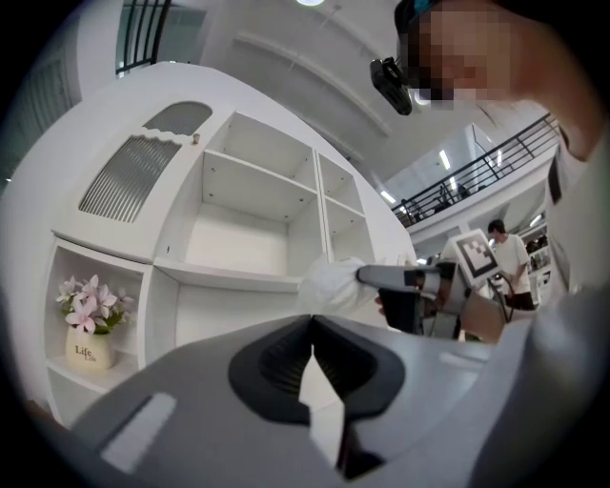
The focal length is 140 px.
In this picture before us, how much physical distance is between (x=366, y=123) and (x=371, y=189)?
3.593 meters

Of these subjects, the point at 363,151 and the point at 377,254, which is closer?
the point at 377,254

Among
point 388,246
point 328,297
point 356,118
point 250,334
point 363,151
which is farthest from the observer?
point 363,151

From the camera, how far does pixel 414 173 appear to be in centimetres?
436.0

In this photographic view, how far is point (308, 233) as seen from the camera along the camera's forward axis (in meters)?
0.515

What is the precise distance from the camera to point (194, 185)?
334mm

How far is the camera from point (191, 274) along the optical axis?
0.813 ft

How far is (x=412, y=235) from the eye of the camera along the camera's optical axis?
3150mm

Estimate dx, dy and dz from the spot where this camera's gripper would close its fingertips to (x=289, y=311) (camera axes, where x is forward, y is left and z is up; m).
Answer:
(0.430, 0.080, -0.217)

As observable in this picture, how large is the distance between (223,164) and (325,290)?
436mm

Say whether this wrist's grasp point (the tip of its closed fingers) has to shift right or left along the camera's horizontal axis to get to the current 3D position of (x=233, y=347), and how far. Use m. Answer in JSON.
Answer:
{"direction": "left", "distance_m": 0.045}

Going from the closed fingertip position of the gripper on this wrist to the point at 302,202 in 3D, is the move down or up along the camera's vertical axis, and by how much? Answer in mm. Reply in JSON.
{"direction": "up", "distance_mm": 214}

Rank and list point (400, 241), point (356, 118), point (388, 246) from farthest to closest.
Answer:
1. point (356, 118)
2. point (400, 241)
3. point (388, 246)

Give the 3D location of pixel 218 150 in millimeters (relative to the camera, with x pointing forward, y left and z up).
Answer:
(467, 357, 378)

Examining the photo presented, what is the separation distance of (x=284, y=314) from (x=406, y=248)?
181.4 cm

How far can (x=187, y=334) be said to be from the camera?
319 mm

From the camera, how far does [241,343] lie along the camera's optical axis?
63 mm

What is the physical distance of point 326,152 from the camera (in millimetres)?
1309

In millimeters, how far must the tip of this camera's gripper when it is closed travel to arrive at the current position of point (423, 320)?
149

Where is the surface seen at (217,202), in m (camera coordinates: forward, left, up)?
(0.502, 0.352, 0.162)

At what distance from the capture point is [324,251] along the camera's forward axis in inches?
16.80

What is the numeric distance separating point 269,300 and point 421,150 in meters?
6.157

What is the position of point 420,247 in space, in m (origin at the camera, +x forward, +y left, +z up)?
(3.773, -3.500, -0.118)

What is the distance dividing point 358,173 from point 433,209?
3.157 m

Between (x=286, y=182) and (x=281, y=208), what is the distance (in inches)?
5.47

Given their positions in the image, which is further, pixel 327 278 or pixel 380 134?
pixel 380 134

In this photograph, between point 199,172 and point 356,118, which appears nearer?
point 199,172
